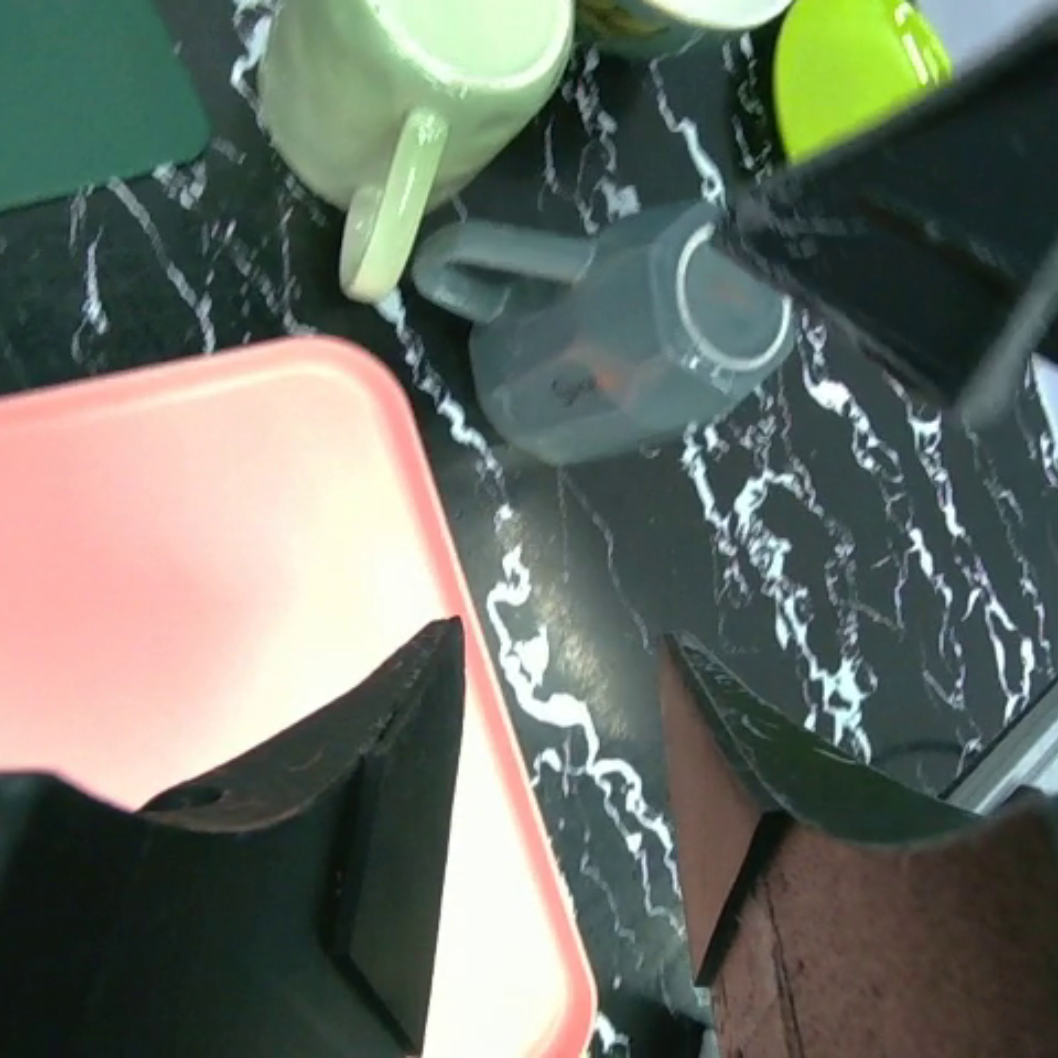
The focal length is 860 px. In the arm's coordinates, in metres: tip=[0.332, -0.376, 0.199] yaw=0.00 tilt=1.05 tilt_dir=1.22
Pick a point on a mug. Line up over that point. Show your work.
Mug: at (389, 98)
Where the gripper would land: (301, 624)
Error right in the image ≈ 0.000 m
Error up in the image ≈ 0.158 m
Image right, in the arm's axes = (cos(yaw), sin(yaw)) = (cos(0.00), sin(0.00)) = (1.000, 0.000)
Image up, in the arm's axes = (-sin(yaw), cos(yaw)) = (0.000, 1.000)
Move = error right · image right + error up · image up = 0.000 · (1.000, 0.000) + 0.158 · (0.000, 1.000) = (0.000, 0.158) m
Target = tip + move = (0.332, -0.376) + (0.000, 0.158) = (0.332, -0.218) m
Length of the move = √(0.000² + 0.158²) = 0.158 m
Lined up to begin with (within 0.02 m)? 0.158 ≥ 0.02, so no
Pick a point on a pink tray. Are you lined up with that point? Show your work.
Pink tray: at (128, 571)
Where the gripper would land: (301, 624)
Error right in the image ≈ -0.056 m
Error up in the image ≈ 0.016 m
Image right, in the arm's axes = (cos(yaw), sin(yaw)) = (cos(0.00), sin(0.00)) = (1.000, 0.000)
Image up, in the arm's axes = (-sin(yaw), cos(yaw)) = (0.000, 1.000)
Move = error right · image right + error up · image up = -0.056 · (1.000, 0.000) + 0.016 · (0.000, 1.000) = (-0.056, 0.016) m
Target = tip + move = (0.332, -0.376) + (-0.056, 0.016) = (0.276, -0.360) m
Length of the move = √((-0.056)² + 0.016²) = 0.058 m
Lined up (within 0.02 m)? 0.058 ≥ 0.02, so no
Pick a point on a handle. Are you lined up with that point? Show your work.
Handle: at (384, 214)
Where the gripper would land: (301, 624)
Error right in the image ≈ 0.006 m
Error up in the image ≈ 0.130 m
Image right, in the arm's axes = (cos(yaw), sin(yaw)) = (cos(0.00), sin(0.00)) = (1.000, 0.000)
Image up, in the arm's axes = (-sin(yaw), cos(yaw)) = (0.000, 1.000)
Move = error right · image right + error up · image up = 0.006 · (1.000, 0.000) + 0.130 · (0.000, 1.000) = (0.006, 0.130) m
Target = tip + move = (0.332, -0.376) + (0.006, 0.130) = (0.338, -0.246) m
Length of the move = √(0.006² + 0.130²) = 0.130 m
Lined up (within 0.02 m)? 0.130 ≥ 0.02, so no
